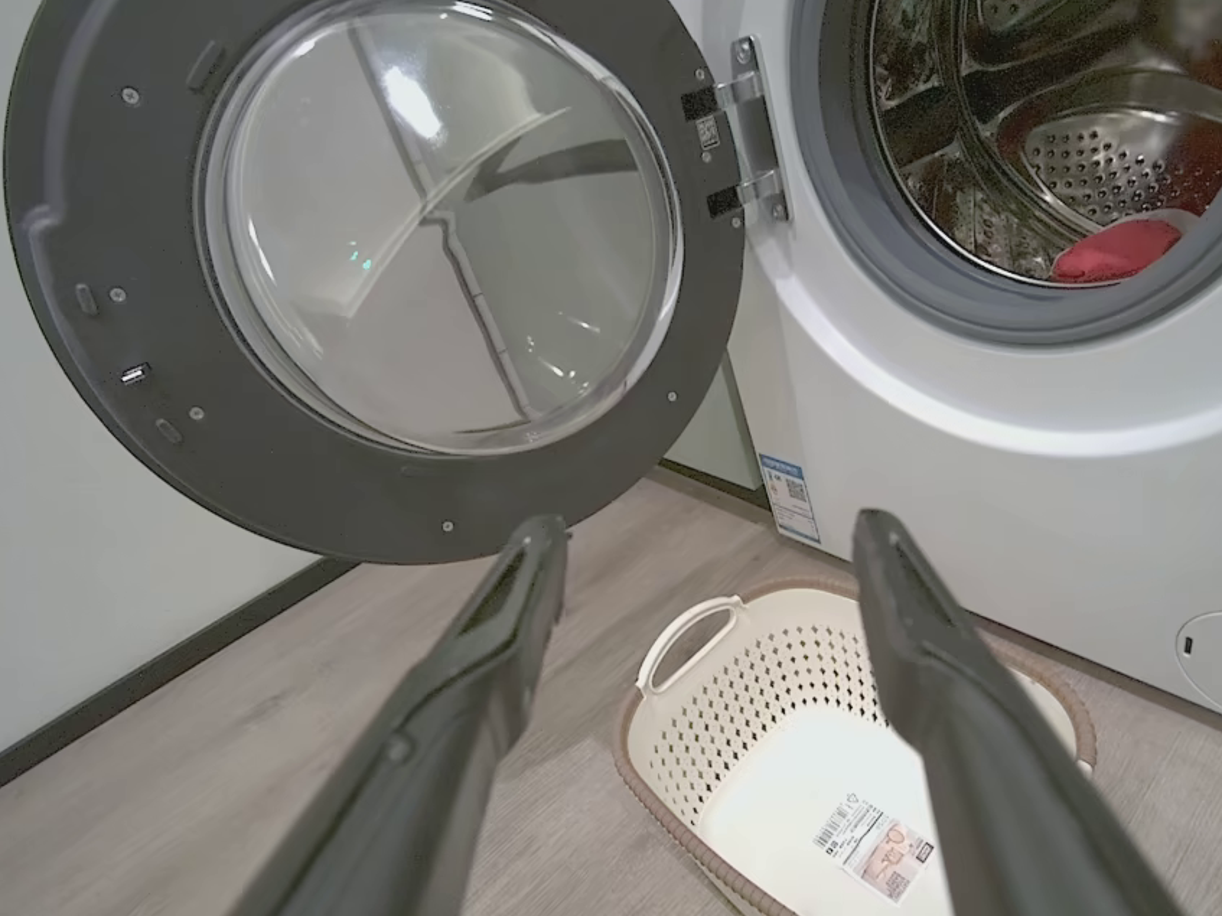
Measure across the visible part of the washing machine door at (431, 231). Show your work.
Physical span ~ 46.7 cm
Edges: (10, 231), (740, 231)
Apparent span = 740 - 10 = 730 px
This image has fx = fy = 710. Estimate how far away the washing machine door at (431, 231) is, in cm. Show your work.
Depth = focal length * physical span / apparent span = 710 * 46.7 / 730 = 45.4 cm
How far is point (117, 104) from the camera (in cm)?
35.1
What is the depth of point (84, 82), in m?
0.34
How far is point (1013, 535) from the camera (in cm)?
60.2
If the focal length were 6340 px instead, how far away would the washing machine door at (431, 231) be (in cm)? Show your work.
Depth = focal length * physical span / apparent span = 6340 * 46.7 / 730 = 405.6 cm
